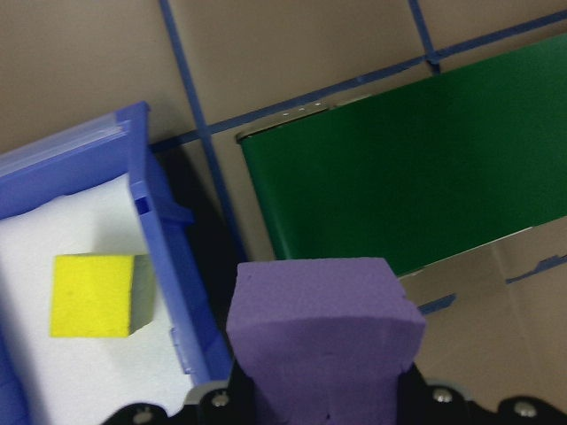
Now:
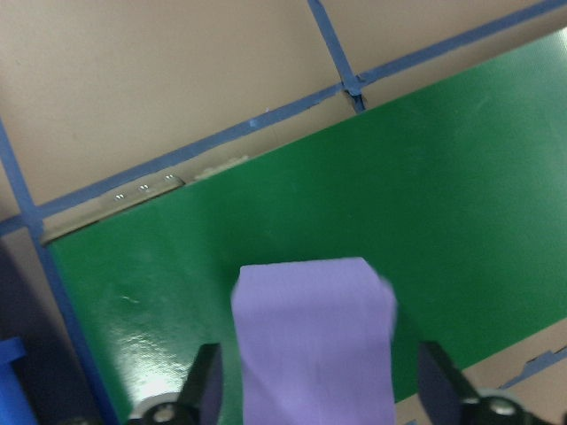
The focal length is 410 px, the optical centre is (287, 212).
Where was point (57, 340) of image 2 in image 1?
[217, 216]
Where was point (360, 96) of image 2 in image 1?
[437, 65]
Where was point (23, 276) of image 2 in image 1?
[197, 172]
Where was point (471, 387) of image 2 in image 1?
on the gripper
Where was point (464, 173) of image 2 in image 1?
[513, 116]
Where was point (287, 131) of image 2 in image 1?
[383, 87]
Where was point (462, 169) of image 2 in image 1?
[511, 113]
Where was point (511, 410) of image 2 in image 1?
on the gripper
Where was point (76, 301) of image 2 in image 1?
[259, 176]
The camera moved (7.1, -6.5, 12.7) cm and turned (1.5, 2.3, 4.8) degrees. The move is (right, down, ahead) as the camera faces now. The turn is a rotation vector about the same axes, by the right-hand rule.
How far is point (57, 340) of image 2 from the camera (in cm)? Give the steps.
Match in image 1: (217, 216)
Lens distortion: small
Corrected for the turn = (217, 216) rotated by (-1.5, -2.3, -4.8) degrees = (201, 233)
Shift in x = 201 - 57 = 144 px
Pixels from centre = 201 - 287 = -86 px
Depth = (focal length * move right - pixels from centre * move ahead) / shift = (410 * 7.1 - (-86) * 12.7) / 144 = (2911 - (-1092.2)) / 144 = 4003.2 / 144 = 27.8 cm
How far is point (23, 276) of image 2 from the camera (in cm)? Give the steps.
Match in image 1: (197, 172)
Lens distortion: small
Corrected for the turn = (197, 172) rotated by (-1.5, -2.3, -4.8) degrees = (177, 191)
Shift in x = 177 - 23 = 154 px
Pixels from centre = 177 - 287 = -110 px
Depth = (focal length * move right - pixels from centre * move ahead) / shift = (410 * 7.1 - (-110) * 12.7) / 154 = (2911 - (-1397)) / 154 = 4308 / 154 = 28.0 cm
